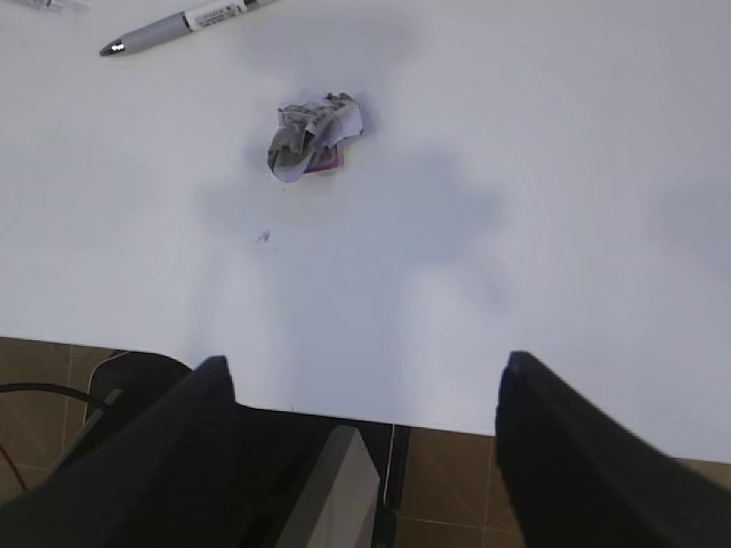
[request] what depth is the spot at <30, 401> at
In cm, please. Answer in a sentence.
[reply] The spot at <30, 401> lies at roughly 112.4 cm from the camera.
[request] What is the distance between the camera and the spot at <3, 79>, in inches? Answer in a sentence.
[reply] The spot at <3, 79> lies at roughly 13.4 in from the camera.
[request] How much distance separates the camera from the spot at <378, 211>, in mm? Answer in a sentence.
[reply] Seen from the camera, the spot at <378, 211> lies at a depth of 315 mm.
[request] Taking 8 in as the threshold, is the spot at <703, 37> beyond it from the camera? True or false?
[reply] True
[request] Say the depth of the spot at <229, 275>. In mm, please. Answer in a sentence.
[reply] The range from the camera to the spot at <229, 275> is 323 mm.
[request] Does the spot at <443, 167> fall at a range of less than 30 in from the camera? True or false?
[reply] True
